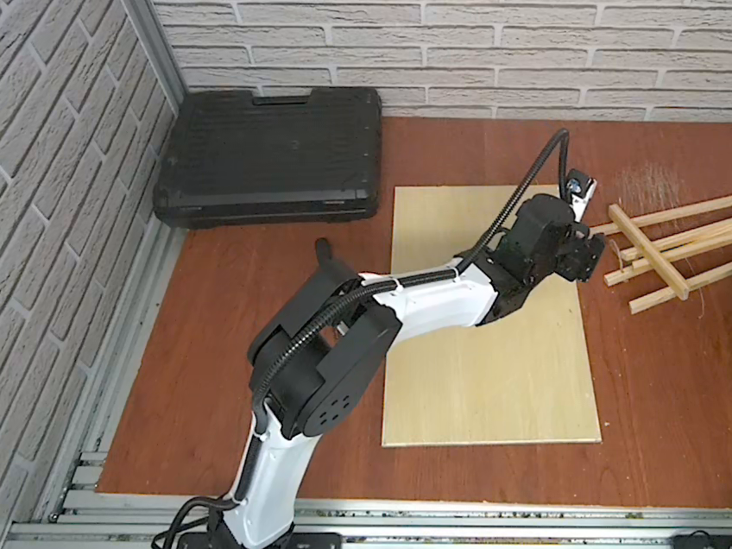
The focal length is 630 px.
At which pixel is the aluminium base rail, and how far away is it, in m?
(501, 547), 0.786 m
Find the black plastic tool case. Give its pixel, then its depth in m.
(236, 160), 1.073 m
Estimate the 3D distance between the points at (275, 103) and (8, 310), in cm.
54.9
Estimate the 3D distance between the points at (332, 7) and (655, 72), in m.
0.606
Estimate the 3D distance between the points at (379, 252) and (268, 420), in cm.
49.1
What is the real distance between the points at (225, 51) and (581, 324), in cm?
78.9
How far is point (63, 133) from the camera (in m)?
0.863
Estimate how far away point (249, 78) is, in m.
1.188
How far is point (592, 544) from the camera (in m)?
0.791
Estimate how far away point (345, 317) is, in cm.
57.1
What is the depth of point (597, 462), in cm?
84.2
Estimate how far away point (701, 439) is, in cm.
86.1
